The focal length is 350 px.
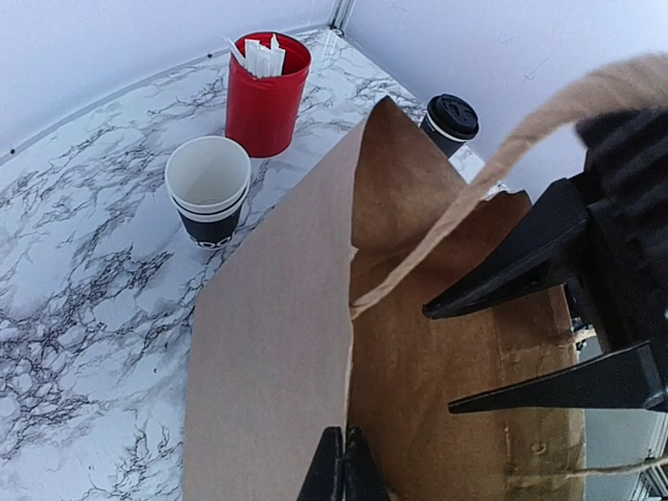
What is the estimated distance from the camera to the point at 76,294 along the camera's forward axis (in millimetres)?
347

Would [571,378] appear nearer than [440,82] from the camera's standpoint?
Yes

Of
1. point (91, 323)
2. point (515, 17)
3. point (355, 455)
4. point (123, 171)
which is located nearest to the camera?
point (355, 455)

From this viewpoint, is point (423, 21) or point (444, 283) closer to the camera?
point (444, 283)

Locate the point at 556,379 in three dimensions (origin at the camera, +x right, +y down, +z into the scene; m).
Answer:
(0.071, 0.040, 0.096)

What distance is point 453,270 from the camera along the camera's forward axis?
22.1cm

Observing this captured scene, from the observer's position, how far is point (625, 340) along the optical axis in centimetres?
10.8

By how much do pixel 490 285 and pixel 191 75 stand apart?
62.1cm

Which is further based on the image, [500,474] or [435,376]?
[435,376]

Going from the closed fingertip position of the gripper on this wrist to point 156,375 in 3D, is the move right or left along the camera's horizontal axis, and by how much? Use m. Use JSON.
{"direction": "left", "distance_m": 0.207}

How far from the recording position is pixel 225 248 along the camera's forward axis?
0.427 metres

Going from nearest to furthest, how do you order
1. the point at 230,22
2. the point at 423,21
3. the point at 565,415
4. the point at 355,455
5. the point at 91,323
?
the point at 355,455, the point at 565,415, the point at 91,323, the point at 230,22, the point at 423,21

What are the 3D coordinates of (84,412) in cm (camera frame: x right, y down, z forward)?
(-28.8, 17.4, 29.8)

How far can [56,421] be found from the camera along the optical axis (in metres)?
0.282

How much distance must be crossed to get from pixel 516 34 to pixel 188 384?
2.423 ft

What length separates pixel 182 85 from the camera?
0.521 m

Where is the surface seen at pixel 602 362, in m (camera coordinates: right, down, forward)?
(0.082, 0.033, 0.086)

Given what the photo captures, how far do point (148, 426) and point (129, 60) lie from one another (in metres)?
0.566

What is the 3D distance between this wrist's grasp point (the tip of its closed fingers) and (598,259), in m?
0.116

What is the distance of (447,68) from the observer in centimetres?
64.5

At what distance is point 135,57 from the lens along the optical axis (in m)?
0.472

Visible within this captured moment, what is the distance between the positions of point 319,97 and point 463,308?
1.805 feet

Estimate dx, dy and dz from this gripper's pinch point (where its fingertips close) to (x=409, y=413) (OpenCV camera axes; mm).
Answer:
(47, 56, 133)

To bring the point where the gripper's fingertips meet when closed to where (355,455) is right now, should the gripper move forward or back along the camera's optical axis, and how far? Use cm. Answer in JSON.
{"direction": "back", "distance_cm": 1.8}

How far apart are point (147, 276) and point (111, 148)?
0.223 m

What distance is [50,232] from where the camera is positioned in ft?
1.190

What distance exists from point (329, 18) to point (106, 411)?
899mm
